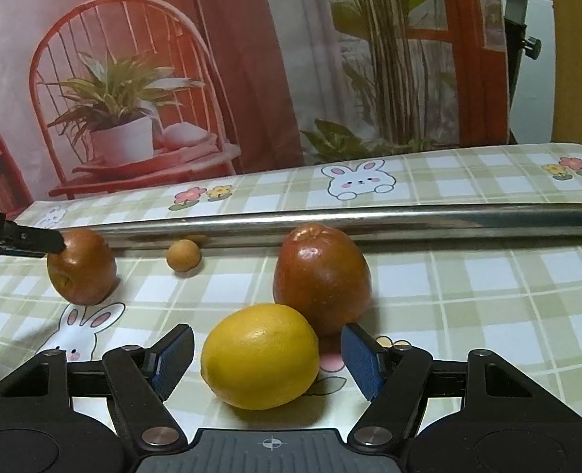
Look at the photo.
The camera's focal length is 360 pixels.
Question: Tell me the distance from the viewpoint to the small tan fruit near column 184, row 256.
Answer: About 33.6 centimetres.

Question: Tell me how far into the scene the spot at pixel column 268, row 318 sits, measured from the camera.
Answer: About 19.6 centimetres.

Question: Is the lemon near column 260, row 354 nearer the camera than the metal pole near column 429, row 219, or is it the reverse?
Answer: The lemon.

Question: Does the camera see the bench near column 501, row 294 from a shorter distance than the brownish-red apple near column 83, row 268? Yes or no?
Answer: Yes.

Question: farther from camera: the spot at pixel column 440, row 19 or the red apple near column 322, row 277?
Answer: The spot at pixel column 440, row 19.

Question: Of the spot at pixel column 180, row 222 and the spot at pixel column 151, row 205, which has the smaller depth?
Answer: The spot at pixel column 180, row 222.

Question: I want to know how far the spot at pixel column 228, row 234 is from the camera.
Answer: About 34.5 centimetres.

